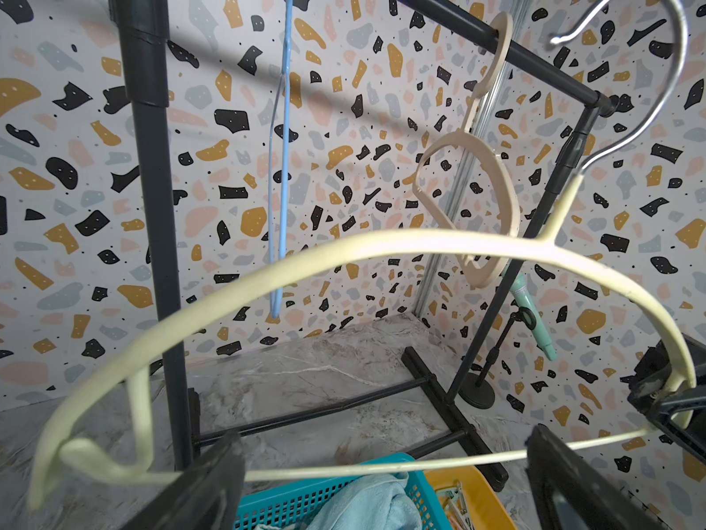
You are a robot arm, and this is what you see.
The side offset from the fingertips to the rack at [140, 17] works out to 16 cm left.
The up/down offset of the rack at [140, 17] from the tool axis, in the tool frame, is 14 cm up.
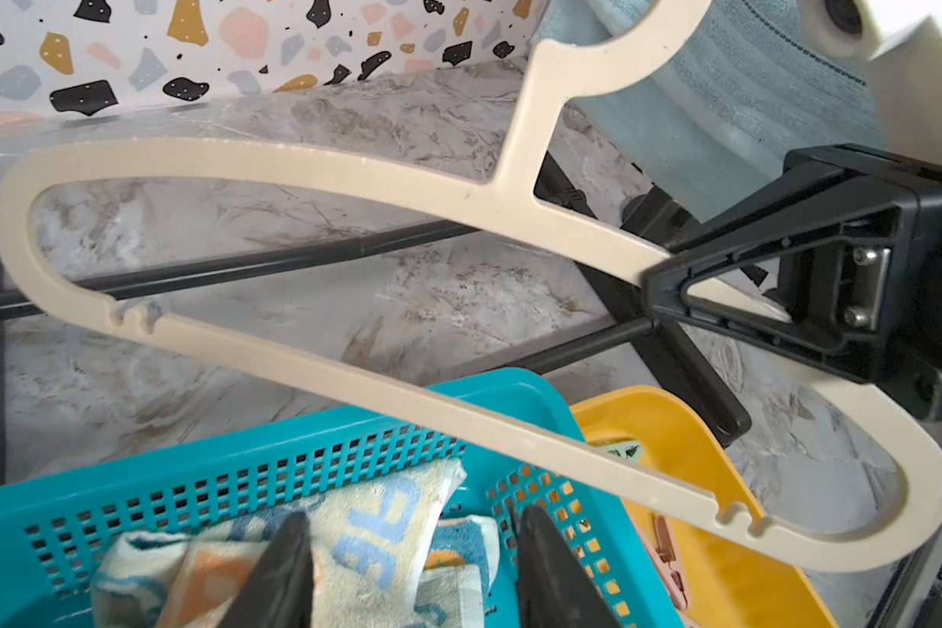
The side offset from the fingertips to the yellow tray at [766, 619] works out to 25 cm right.
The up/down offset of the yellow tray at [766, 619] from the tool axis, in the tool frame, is 30 cm down.
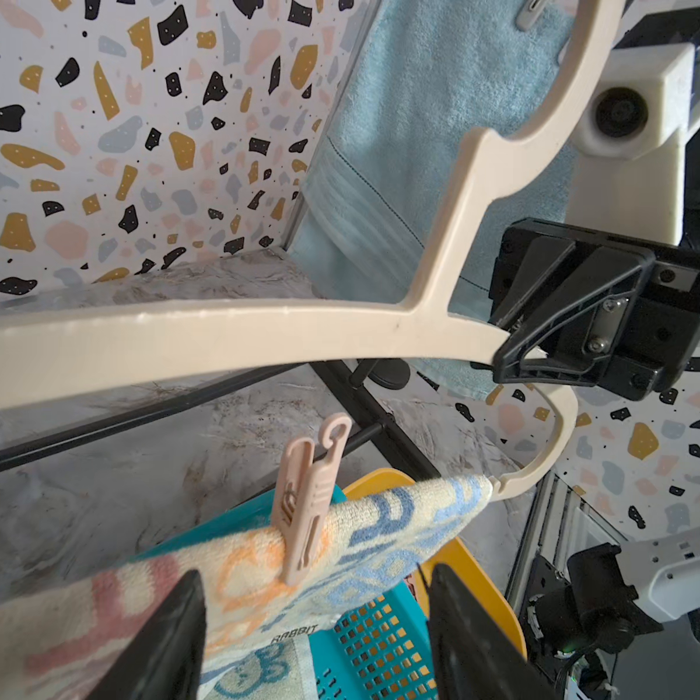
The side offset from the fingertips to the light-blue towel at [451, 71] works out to 12 cm right.
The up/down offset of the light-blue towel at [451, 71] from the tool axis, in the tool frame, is 15 cm up.
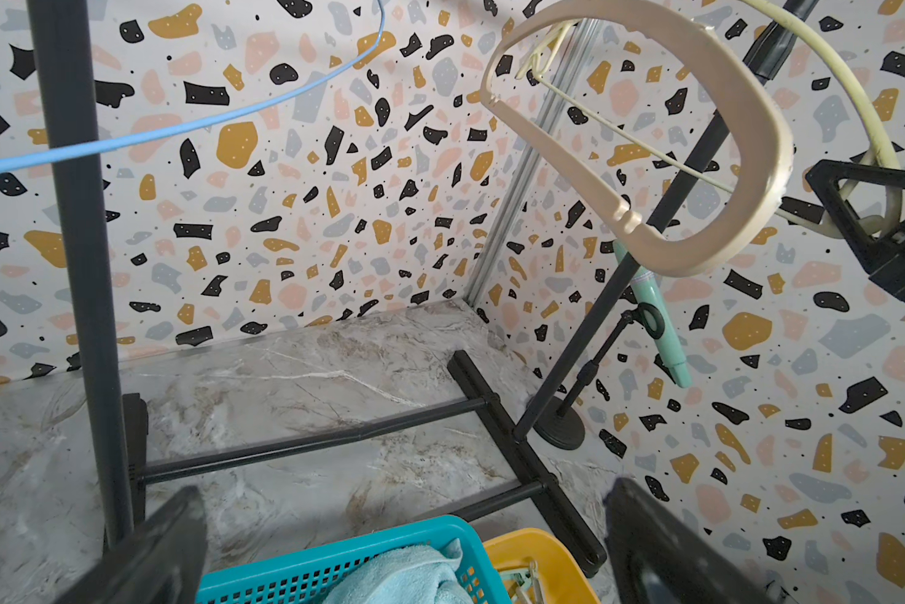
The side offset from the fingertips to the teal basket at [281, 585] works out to 12 cm left.
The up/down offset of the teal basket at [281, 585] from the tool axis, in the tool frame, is 34 cm down.
